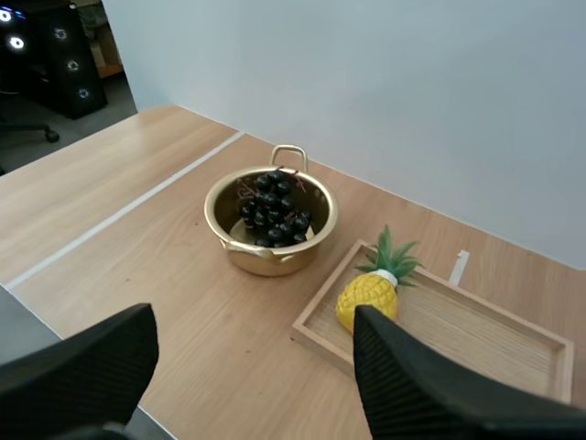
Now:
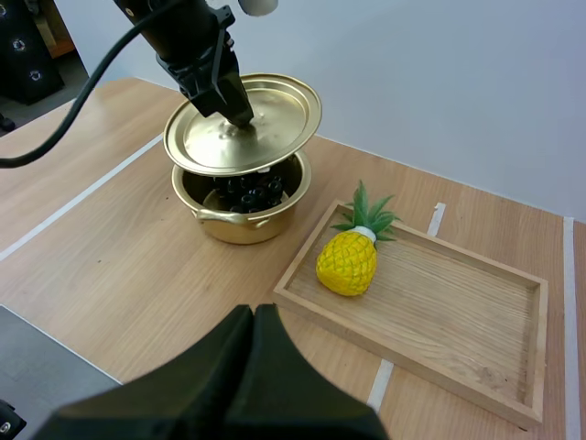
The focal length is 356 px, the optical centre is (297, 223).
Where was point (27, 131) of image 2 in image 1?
[74, 149]
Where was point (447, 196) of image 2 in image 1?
[471, 245]
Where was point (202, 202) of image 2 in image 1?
[230, 230]
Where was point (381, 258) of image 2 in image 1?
[401, 304]
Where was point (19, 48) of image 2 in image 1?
[73, 68]
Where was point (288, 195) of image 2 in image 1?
[314, 232]
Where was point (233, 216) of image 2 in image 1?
[261, 251]
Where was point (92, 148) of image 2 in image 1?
[131, 170]
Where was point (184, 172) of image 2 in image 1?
[216, 202]
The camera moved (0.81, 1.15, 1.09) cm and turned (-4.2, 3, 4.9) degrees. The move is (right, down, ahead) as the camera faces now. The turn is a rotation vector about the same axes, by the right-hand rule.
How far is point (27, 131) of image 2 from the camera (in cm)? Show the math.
Same point in image 1: (74, 149)
Lens distortion: small
Corrected for the turn = (74, 149) rotated by (4.2, -3, -4.9) degrees = (36, 139)
Shift in x = 36 - 27 = 9 px, too small to triangulate
Depth by eye ≈ 58.5 cm
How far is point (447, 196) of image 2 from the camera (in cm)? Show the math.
Same point in image 1: (471, 245)
Lens distortion: small
Corrected for the turn = (471, 245) rotated by (4.2, -3, -4.9) degrees = (449, 205)
Shift in y = 205 - 196 = 9 px, too small to triangulate
Depth by eye ≈ 51.1 cm
